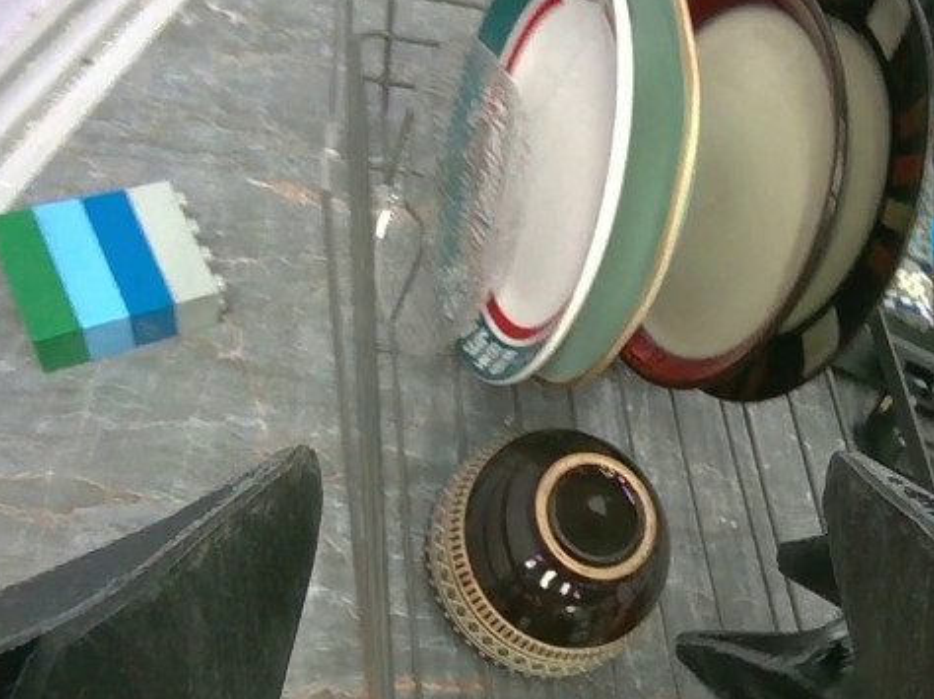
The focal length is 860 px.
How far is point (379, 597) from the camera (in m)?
0.382
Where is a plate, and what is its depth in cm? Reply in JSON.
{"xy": [665, 62], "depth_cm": 31.2}
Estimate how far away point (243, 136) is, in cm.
46.0
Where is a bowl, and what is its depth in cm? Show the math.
Pixel: (548, 540)
Endpoints: (475, 646), (621, 451)
Span in pixels = sqrt((621 - 475)^2 + (646 - 451)^2) = 244 px
Real span ≈ 10.1 cm
Depth = focal length * real span / span in pixels = 860 * 10.1 / 244 = 35.6 cm
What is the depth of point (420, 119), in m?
0.510
